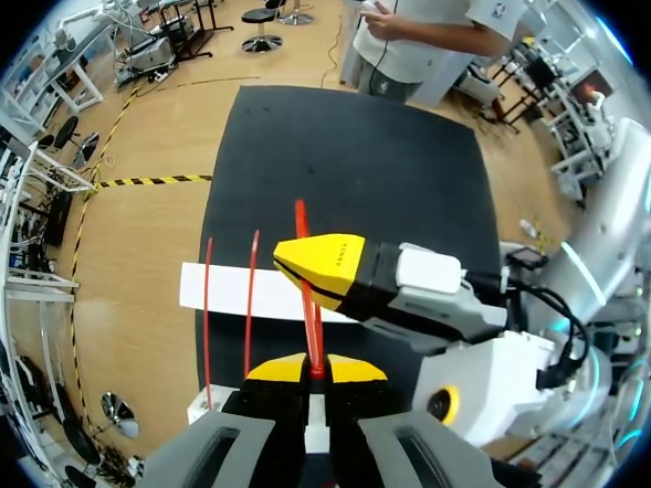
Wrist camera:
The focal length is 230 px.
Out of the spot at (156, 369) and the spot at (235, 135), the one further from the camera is the spot at (156, 369).
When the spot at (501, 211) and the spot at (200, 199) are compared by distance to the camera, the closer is the spot at (200, 199).
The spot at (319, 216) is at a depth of 17 inches.
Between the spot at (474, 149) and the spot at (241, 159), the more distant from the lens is the spot at (474, 149).
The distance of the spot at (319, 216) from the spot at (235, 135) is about 10 inches.
